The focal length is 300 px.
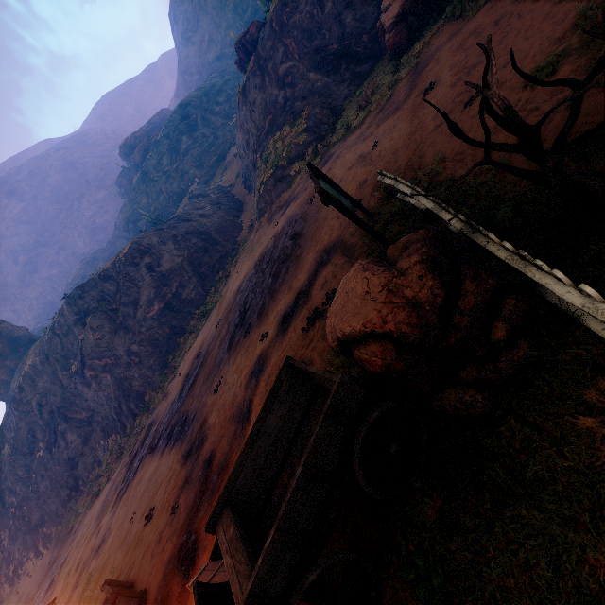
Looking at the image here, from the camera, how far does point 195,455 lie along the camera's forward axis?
11094 mm

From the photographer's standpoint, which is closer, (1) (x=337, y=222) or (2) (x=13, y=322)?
(1) (x=337, y=222)

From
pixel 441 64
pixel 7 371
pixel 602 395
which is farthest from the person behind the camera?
pixel 7 371

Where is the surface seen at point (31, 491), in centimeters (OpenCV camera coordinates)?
(-3092, 2153, 3453)

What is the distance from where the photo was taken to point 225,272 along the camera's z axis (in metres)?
29.1

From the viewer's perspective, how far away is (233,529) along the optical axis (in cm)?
391

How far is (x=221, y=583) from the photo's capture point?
4.18 m

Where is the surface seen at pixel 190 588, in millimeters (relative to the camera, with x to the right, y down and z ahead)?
(-2080, 5310, 5617)

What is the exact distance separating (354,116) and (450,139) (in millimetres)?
11978

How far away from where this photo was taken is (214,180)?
49.8 meters

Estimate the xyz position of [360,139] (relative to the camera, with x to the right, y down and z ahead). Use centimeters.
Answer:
(268, -752, 1395)

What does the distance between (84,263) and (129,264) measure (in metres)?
47.4

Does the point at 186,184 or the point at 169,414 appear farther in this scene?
the point at 186,184

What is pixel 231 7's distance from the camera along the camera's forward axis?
6044 cm

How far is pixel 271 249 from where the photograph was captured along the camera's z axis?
18.0 metres

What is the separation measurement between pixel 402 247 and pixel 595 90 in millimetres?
3773

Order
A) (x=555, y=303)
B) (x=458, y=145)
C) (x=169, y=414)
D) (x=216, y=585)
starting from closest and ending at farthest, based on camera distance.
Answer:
(x=555, y=303) < (x=216, y=585) < (x=458, y=145) < (x=169, y=414)

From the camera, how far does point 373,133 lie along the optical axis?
12.8 metres

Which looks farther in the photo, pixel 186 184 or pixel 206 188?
pixel 186 184

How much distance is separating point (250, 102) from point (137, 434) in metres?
31.7

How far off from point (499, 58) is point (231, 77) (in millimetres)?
68576

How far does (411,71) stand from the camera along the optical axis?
41.8ft

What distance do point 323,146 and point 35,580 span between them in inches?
1809
